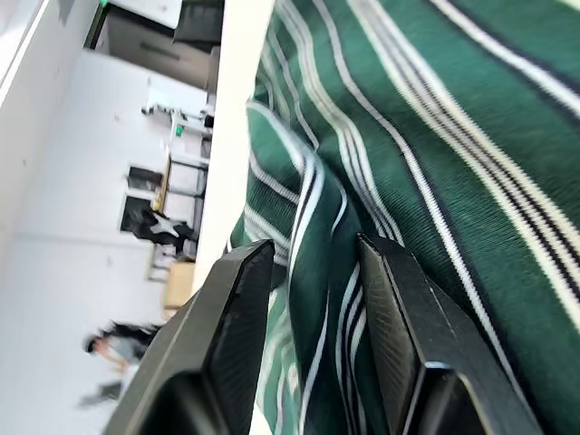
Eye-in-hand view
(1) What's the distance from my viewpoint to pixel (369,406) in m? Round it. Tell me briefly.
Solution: The estimated depth of pixel (369,406) from the camera is 0.08 meters.
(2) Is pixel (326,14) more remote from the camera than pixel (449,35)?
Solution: yes
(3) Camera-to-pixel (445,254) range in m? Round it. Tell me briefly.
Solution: The estimated depth of pixel (445,254) from the camera is 0.08 meters.
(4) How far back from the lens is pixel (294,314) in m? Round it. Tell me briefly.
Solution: Measured from the camera, pixel (294,314) is 0.09 meters away.
